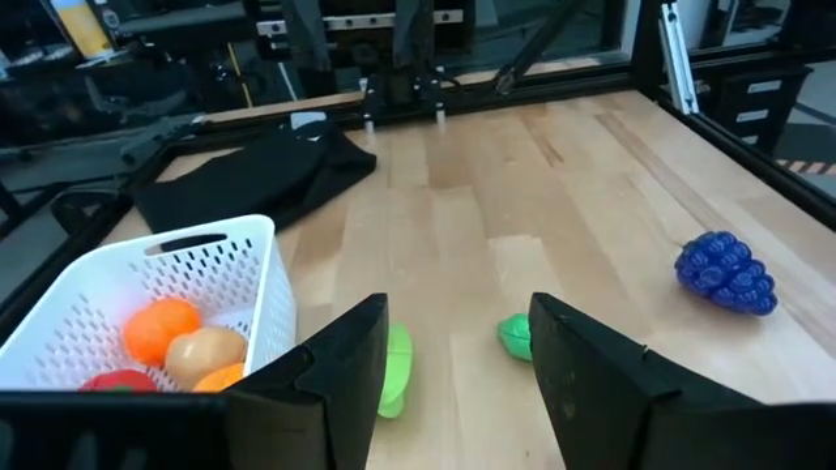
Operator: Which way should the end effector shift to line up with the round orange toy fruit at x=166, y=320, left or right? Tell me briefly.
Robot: I'd say left.
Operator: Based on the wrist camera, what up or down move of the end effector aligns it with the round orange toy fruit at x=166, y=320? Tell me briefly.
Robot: That's 10.7 cm down, gripper frame.
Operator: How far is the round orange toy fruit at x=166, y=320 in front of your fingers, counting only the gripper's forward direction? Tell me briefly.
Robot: Approx. 17.5 cm.
